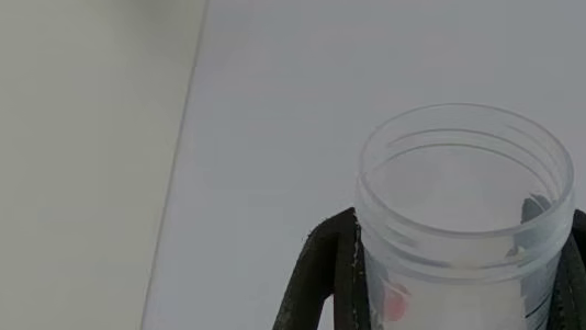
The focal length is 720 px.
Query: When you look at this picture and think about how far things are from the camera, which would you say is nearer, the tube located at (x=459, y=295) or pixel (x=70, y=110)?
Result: the tube located at (x=459, y=295)
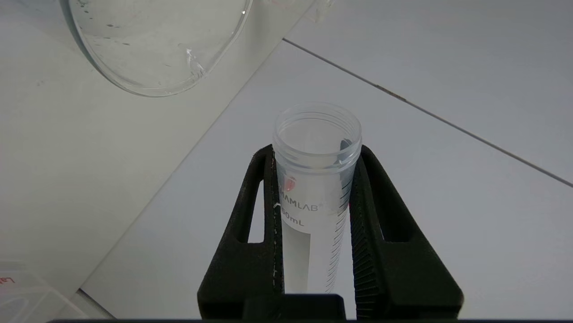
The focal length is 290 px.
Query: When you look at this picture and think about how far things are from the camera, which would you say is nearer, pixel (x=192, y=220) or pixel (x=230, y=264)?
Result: pixel (x=230, y=264)
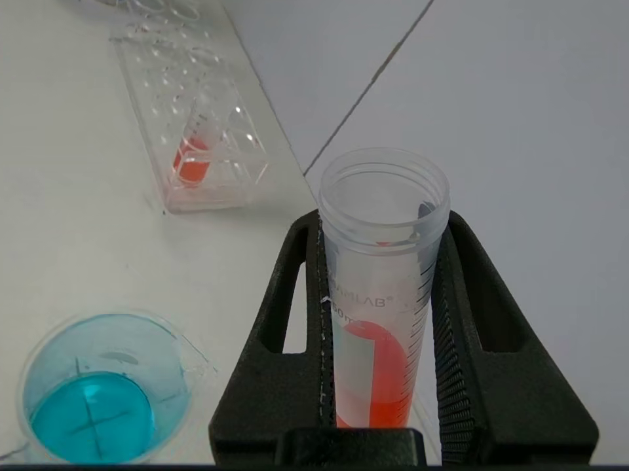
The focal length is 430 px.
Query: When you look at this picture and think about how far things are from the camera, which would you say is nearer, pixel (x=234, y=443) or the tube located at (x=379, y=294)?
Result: pixel (x=234, y=443)
